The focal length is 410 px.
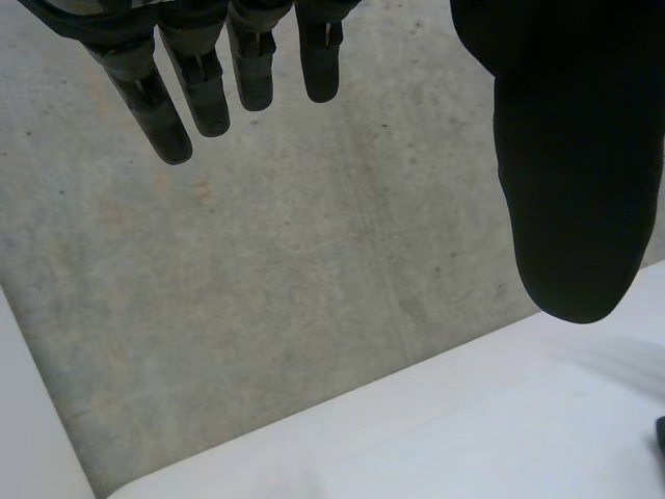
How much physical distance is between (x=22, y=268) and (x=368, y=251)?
0.540 m

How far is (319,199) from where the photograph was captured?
68.9cm

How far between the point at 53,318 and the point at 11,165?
0.235m

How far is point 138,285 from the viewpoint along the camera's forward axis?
64.1 centimetres

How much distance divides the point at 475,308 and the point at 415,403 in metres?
0.235

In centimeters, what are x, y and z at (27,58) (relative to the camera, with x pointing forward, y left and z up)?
(59.4, 44.9, 28.5)

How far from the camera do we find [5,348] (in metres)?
0.574

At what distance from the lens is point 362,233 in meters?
0.709

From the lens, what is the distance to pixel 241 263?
0.671m

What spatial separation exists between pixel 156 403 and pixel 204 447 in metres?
0.110

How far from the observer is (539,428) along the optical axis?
0.502 meters

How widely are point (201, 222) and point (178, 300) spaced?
13.1 cm

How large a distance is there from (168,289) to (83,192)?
0.194 metres

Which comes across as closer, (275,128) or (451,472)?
(451,472)

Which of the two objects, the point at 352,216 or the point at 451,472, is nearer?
the point at 451,472

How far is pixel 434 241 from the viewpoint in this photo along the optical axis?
73.9 cm

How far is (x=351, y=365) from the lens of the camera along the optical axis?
72.5cm

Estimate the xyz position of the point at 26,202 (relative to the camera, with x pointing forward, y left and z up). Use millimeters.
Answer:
(604, 459, 76)

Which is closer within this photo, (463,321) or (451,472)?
(451,472)

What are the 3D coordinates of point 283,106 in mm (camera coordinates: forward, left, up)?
(665, 82, 239)

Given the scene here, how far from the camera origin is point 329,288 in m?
0.705
